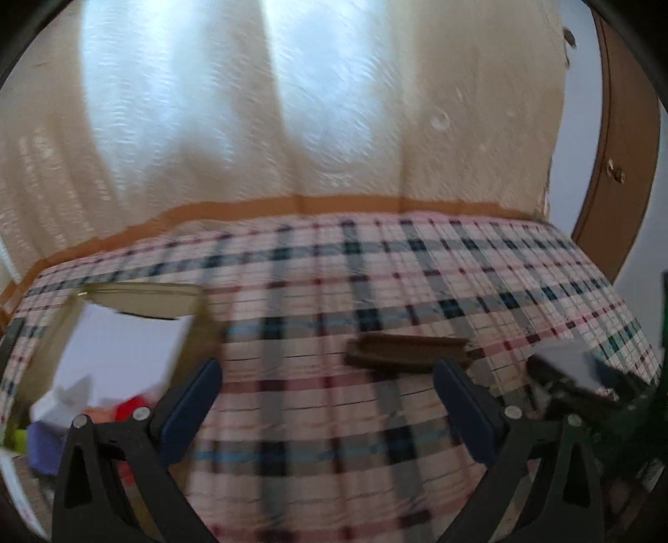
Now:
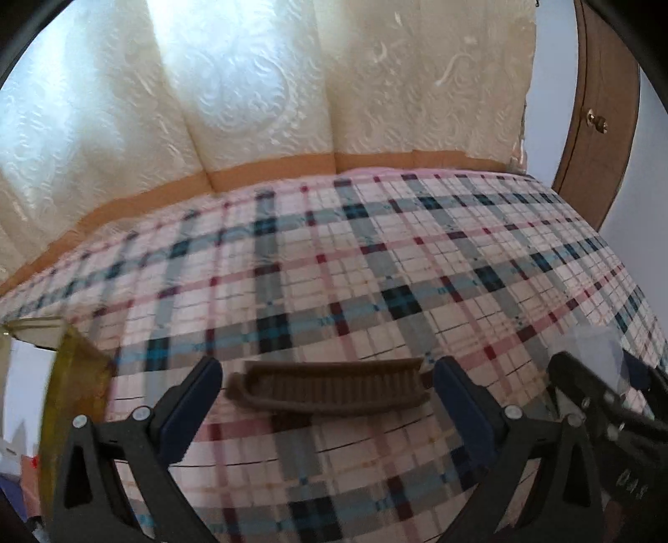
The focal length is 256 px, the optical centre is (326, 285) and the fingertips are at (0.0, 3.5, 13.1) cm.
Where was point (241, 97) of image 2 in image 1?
[340, 142]
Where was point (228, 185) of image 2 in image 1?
[314, 210]
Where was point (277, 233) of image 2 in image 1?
[362, 254]
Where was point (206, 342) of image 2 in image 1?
[318, 322]
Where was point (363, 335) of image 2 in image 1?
[428, 326]
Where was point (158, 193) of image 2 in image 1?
[253, 205]
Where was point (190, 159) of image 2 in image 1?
[288, 182]
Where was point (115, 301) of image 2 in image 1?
[219, 286]
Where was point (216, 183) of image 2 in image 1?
[305, 206]
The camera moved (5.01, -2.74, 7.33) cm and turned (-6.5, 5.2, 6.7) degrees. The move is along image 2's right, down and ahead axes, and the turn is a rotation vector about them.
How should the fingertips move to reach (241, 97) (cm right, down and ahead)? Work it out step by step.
Match in image 1: (340, 142)
Lens distortion: too large to triangulate
Depth by eye ≈ 18.5 cm
Right of the camera ≈ -8.2 cm
Down from the camera ≈ -18.0 cm
Offset = (right, down, depth) − fingertips = (-8.2, -18.0, 18.5) − (0.0, 3.5, 13.1) = (-8.2, -21.5, 5.4) cm
If I closed now, would that point be between the fingertips? no
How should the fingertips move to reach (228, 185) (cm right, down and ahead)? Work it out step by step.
Match in image 1: (314, 210)
Lens distortion: too large to triangulate
Depth by eye ≈ 26.2 cm
Right of the camera ≈ -11.3 cm
Down from the camera ≈ -11.5 cm
Offset = (right, down, depth) − fingertips = (-11.3, -11.5, 26.2) − (0.0, 3.5, 13.1) = (-11.3, -15.0, 13.1) cm
If I closed now, would that point be between the fingertips? no
